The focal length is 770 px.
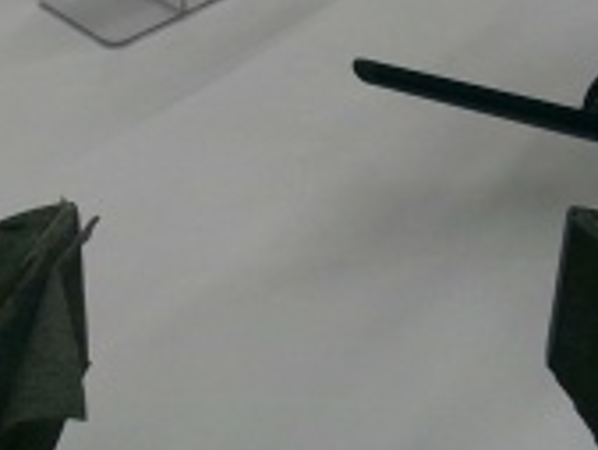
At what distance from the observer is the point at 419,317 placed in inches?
13.79

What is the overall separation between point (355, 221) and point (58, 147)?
0.159m

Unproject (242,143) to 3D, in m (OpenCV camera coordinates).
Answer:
(-0.031, -0.044, 0.415)

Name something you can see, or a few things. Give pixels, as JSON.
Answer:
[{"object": "dark pencil", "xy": [475, 97]}]

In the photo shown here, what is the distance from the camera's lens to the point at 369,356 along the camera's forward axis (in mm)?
333

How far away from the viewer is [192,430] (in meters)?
0.297

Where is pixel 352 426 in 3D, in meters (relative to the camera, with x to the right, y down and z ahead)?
(0.021, 0.080, 0.308)

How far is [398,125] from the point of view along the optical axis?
439 millimetres

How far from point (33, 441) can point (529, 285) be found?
31.5cm

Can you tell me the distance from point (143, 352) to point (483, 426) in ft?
0.465

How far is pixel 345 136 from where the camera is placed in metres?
0.429

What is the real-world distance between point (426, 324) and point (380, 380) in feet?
0.126

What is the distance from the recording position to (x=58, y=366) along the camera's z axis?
8.7cm

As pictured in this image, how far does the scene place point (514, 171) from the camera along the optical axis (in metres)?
0.420

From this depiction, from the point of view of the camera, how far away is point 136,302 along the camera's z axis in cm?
33.5
